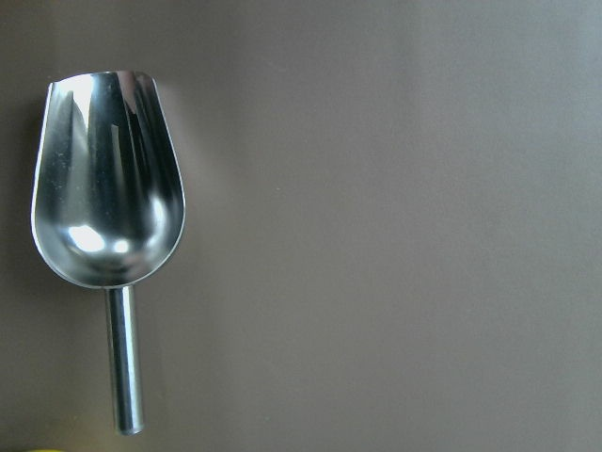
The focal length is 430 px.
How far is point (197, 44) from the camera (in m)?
0.31
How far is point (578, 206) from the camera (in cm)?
33.4
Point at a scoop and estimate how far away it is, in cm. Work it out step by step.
Pixel: (108, 180)
Opposite edges: (39, 253), (173, 253)
Size in pixels = 173 - 39 = 134 px
True size: about 8.4 cm
Distance = focal length * true size / size in pixels = 430 * 8.4 / 134 = 27.0 cm
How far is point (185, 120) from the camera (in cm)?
31.3
